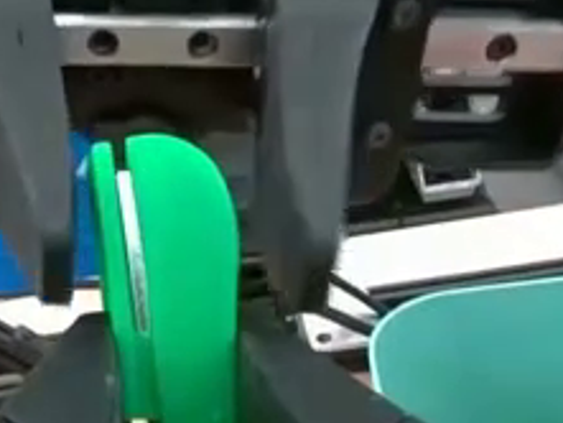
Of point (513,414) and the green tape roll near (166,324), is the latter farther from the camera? No.
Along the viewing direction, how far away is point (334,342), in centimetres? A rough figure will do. 58 cm.
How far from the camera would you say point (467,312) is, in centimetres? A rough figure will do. The depth is 43 cm.
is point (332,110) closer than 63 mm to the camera No.
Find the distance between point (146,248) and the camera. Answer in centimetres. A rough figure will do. Looks like 9 cm.
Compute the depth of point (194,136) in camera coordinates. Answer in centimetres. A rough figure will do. It's roughly 19 cm from the lens.
